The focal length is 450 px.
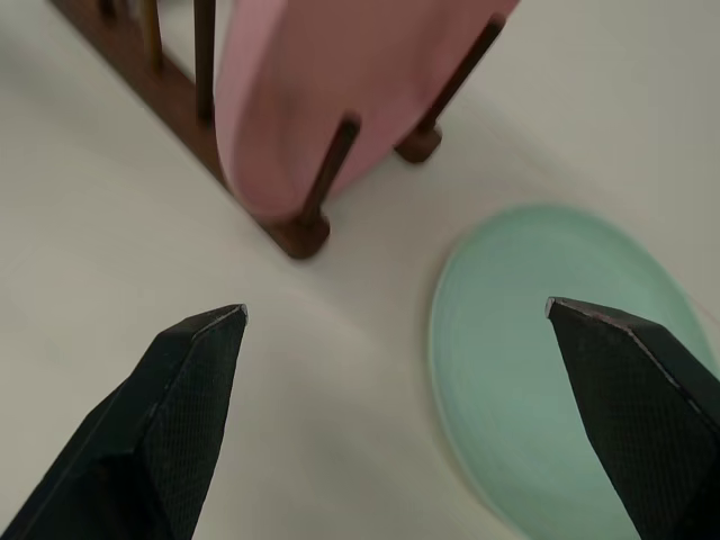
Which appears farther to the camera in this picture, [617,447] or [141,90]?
[141,90]

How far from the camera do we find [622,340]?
7.5cm

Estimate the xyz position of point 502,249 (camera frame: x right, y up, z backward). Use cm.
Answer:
(8.6, 1.2, -25.9)

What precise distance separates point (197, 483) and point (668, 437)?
0.242 feet

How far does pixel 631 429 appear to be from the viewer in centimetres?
7.3

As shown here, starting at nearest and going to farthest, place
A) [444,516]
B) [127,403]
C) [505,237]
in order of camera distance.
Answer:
[127,403], [444,516], [505,237]

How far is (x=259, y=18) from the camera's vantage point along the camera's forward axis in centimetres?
9.3

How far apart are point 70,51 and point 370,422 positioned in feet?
0.790

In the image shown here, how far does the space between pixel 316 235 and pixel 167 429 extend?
16.2cm

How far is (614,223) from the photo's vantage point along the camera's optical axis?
0.981ft

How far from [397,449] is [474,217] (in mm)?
141

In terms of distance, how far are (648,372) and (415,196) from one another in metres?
0.200

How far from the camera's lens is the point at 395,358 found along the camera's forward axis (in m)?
0.224

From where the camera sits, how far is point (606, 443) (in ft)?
0.261

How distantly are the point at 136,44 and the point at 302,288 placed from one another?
15.6cm

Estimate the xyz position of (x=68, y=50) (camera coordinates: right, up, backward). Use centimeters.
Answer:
(-14.7, 11.3, -22.6)

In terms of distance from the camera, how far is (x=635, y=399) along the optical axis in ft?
0.236

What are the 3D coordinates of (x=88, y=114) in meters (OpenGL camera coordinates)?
(-0.132, 0.077, -0.217)

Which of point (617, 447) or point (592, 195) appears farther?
point (592, 195)

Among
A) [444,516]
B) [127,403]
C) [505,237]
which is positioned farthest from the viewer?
[505,237]

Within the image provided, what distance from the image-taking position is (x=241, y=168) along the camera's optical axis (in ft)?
0.461

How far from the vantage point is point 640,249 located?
28.3cm

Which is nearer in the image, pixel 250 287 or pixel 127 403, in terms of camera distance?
pixel 127 403
